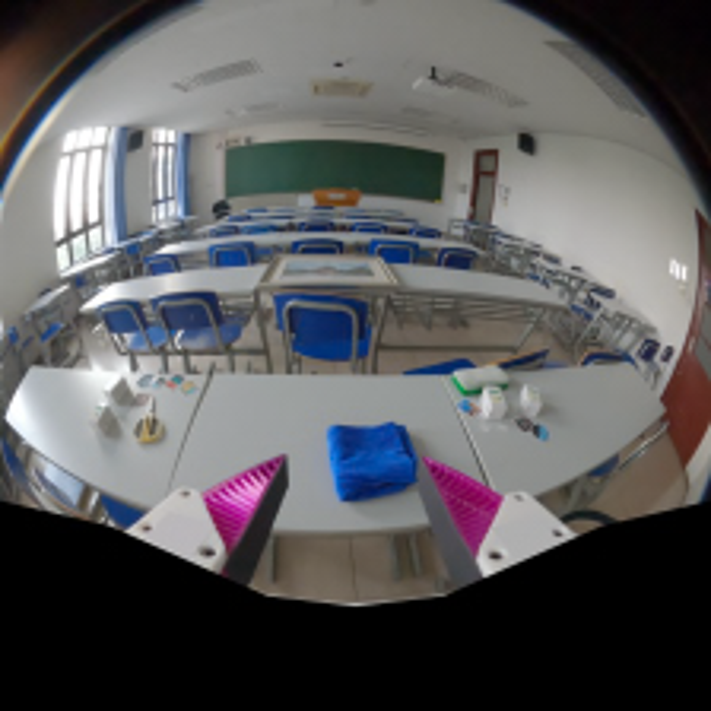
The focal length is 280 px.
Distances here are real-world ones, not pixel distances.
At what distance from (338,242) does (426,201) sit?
5948 mm

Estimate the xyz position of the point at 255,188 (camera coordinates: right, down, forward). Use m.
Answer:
(-2.504, -4.132, 5.695)

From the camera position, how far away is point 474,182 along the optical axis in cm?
540.6

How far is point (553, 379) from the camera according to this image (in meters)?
0.740

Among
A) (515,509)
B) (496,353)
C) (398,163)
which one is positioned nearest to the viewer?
(515,509)

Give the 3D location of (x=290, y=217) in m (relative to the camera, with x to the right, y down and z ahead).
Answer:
(-0.844, -1.767, 3.206)

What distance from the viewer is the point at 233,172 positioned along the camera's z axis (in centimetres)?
534.8

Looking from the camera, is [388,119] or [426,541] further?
[388,119]

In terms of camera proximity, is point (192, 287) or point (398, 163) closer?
point (192, 287)

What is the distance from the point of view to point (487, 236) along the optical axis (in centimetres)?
444.6

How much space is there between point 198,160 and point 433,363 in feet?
24.629

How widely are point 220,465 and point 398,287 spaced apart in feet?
3.387

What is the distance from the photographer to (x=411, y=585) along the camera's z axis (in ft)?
2.644

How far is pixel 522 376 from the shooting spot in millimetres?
745

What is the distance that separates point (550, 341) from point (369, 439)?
3.102m

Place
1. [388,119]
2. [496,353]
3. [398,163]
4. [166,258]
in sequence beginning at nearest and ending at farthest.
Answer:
[166,258] → [496,353] → [388,119] → [398,163]

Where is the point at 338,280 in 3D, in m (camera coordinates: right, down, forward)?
(-0.081, -0.333, 1.227)

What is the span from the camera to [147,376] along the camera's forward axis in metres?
0.631

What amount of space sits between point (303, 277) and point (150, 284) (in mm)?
952

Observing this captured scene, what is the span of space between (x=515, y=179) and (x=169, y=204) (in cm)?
797.3

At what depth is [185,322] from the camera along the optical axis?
114.9 cm

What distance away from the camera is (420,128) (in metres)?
5.056

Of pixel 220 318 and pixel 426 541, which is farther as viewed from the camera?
pixel 220 318
